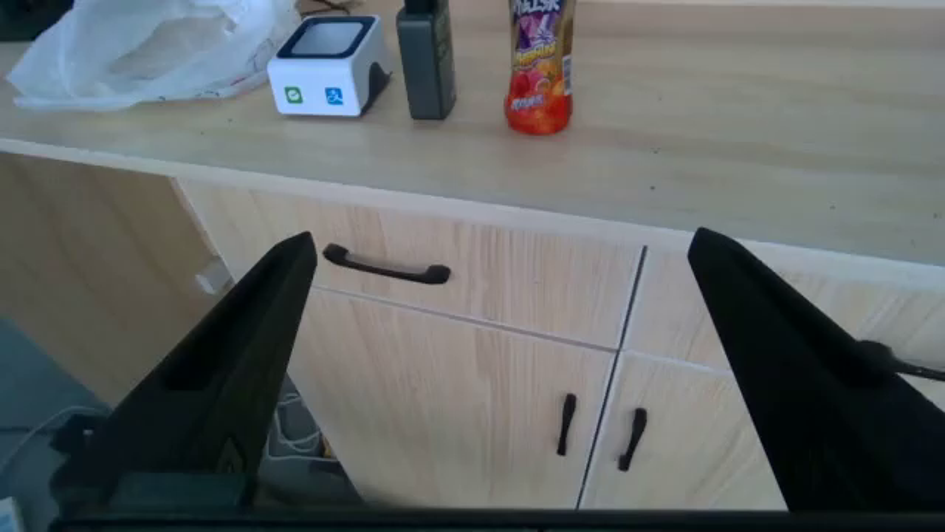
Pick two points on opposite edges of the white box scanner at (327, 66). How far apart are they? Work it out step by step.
Actual size ≈ 13.2 cm
Opposite edges: (267, 66), (392, 66)
Size in pixels = 392 − 267 = 125 px
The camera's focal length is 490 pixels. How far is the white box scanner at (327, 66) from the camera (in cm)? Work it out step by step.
Depth = focal length × actual size / size in pixels = 490 × 13.2 / 125 = 51.7 cm
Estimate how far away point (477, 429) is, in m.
0.661
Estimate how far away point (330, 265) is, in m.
0.500
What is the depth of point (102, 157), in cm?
49.9
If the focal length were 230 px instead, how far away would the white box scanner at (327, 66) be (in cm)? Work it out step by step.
Depth = focal length × actual size / size in pixels = 230 × 13.2 / 125 = 24.3 cm
